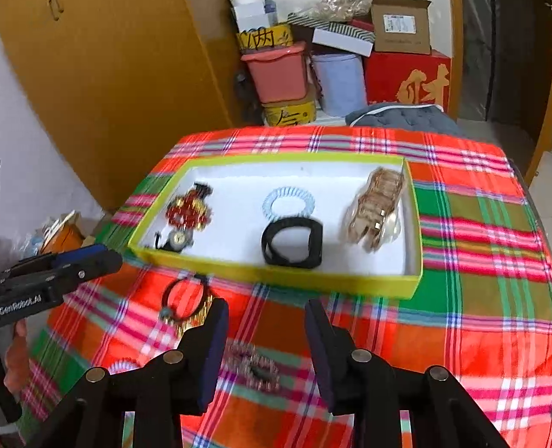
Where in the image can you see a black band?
(292, 242)

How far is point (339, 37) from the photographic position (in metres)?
0.732

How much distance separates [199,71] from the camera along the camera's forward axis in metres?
0.626

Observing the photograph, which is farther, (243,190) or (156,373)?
(243,190)

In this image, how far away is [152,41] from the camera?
541 millimetres

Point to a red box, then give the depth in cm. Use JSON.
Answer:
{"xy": [408, 79], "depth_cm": 86.6}

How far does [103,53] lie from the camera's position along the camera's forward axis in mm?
544

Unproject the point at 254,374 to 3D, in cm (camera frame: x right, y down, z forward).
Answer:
(-1.5, 11.1, 17.2)

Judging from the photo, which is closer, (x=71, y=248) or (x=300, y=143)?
(x=300, y=143)

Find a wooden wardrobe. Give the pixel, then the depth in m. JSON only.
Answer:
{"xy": [116, 60], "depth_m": 0.569}

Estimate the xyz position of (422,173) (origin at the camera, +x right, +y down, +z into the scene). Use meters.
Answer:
(0.178, -0.063, 0.282)

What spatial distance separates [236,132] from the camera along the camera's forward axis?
1.418 ft

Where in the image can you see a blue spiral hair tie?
[290, 204]

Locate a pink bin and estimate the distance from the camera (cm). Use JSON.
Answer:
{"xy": [277, 71], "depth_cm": 81.5}

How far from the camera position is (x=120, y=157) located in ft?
2.848

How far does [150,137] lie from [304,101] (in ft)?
1.867

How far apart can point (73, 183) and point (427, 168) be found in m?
1.310

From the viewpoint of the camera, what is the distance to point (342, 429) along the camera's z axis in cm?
13.3

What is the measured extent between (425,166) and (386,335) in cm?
22.1

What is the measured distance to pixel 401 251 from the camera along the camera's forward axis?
0.219 m

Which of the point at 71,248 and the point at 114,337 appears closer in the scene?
the point at 114,337

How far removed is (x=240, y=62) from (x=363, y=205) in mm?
890

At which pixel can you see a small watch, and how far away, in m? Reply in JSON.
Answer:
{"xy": [176, 240], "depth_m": 0.255}
